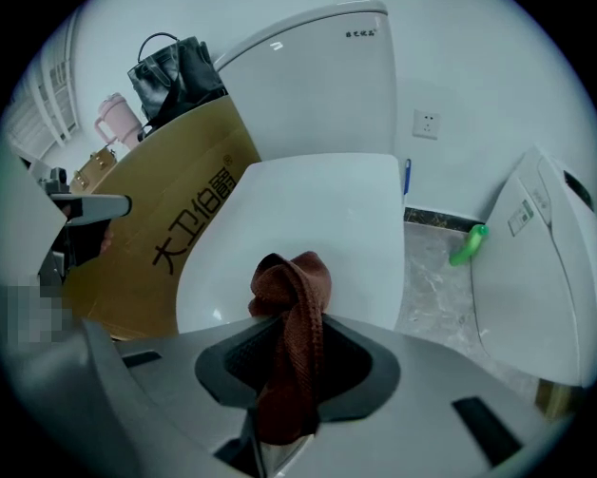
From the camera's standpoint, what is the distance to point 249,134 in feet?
1.073

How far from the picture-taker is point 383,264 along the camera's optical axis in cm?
14.7

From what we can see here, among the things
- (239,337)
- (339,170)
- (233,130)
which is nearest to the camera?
(239,337)

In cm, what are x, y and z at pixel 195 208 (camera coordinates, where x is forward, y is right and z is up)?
(34.3, -28.3, 8.4)

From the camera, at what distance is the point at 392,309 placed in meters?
0.120

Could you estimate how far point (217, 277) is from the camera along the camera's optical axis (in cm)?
21.5

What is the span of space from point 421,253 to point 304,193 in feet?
1.945

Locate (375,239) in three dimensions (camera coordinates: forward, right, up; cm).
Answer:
(16.4, 9.5, -0.1)

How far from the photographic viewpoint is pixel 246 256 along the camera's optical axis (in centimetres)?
21.9

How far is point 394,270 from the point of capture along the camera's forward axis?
0.455 feet

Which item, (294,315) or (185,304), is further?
(185,304)

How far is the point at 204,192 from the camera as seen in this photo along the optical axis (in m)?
0.360

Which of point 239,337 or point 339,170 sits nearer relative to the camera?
point 239,337

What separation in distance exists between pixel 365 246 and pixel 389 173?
5.57 inches

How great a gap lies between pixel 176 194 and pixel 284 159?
11.16 inches

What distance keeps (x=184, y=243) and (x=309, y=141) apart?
1.328 ft

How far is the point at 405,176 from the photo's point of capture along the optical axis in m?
0.426

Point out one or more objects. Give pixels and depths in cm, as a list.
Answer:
- white toilet [309, 215]: 21.5 cm
- bunched brown cloth [287, 279]: 10.7 cm
